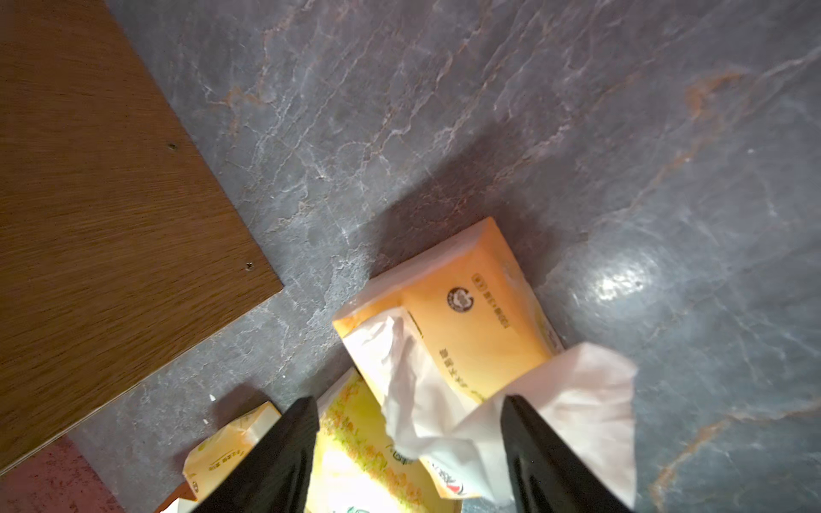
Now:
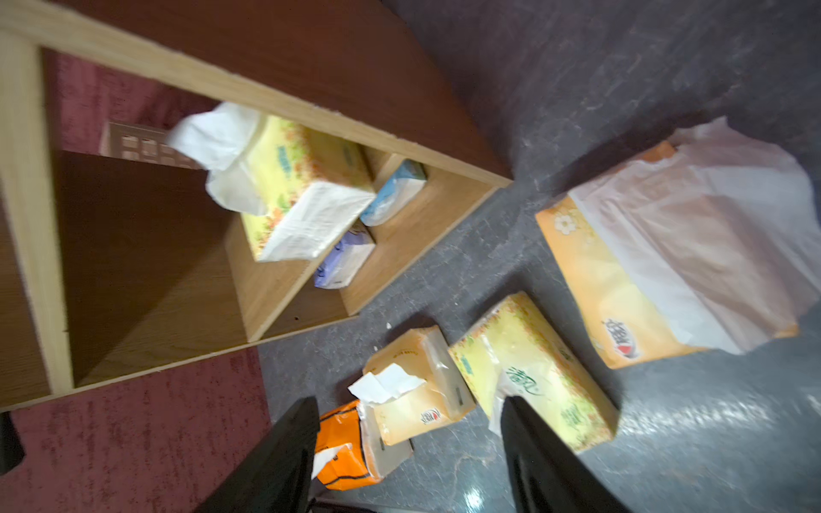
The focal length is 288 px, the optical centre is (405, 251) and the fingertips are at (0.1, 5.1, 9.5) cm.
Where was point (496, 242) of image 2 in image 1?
[312, 307]
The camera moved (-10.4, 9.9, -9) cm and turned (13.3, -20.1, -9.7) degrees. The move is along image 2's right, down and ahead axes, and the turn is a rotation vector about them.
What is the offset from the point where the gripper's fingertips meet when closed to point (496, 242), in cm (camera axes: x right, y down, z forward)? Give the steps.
Same point in image 1: (312, 307)
Lens distortion: small
With the camera's turn undone = (312, 307) rotated by (-13.3, 20.1, 9.7) degrees = (400, 367)
Disparity in y = 367 - 242 = 125 px
Pixels from centre = 367 - 251 = 116 px
Depth = (focal length * move down - pixels from centre * move ahead) / disparity = (288 * 9.9 - 116 * (-9)) / 125 = (2851.2 - (-1044)) / 125 = 3895.2 / 125 = 31.2 cm
Right of the camera = (x - centre x) * depth / focal length = (496 - 405) * 31.2 / 288 = 9.9 cm
Down from the camera = (y - centre y) * depth / focal length = (242 - 251) * 31.2 / 288 = -1.0 cm
From the fingertips = (right, down, depth) - fingertips = (9.9, -1.0, 31.2) - (0.1, 5.1, 9.5) = (9.8, -6.1, 21.7) cm
Would closing now pinch that exact spot? no
